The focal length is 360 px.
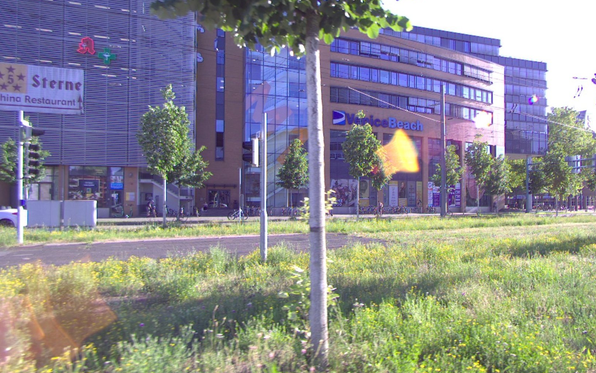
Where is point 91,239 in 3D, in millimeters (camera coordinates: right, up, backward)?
(-7504, -1852, -13663)

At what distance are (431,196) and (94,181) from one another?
41827mm

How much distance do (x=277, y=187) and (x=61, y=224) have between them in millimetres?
26399

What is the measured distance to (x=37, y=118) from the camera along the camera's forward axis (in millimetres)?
33642

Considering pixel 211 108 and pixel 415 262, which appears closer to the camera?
pixel 415 262

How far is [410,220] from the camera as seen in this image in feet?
72.4

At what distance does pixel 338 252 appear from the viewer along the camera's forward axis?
9.24 metres

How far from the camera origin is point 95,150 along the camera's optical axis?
34.5m

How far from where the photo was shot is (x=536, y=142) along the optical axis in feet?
212

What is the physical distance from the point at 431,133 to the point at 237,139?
2765cm

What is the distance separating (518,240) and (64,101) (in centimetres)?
3720

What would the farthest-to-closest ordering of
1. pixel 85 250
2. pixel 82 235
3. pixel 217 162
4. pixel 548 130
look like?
pixel 548 130 > pixel 217 162 > pixel 82 235 > pixel 85 250

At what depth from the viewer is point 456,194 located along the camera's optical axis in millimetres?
53789

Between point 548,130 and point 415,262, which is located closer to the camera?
point 415,262

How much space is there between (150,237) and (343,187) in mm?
34639

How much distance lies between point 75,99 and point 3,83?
5.44 meters

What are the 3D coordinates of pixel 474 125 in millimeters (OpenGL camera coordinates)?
(27640, 9197, -55468)

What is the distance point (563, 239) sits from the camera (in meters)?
11.7

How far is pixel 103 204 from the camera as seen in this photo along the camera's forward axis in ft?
115

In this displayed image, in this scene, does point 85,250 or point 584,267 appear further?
point 85,250

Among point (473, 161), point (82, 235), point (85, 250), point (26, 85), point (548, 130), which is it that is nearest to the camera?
point (85, 250)

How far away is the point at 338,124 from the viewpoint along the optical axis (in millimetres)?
46506

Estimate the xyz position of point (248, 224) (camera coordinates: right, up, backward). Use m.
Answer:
(-2.39, -1.79, -17.71)
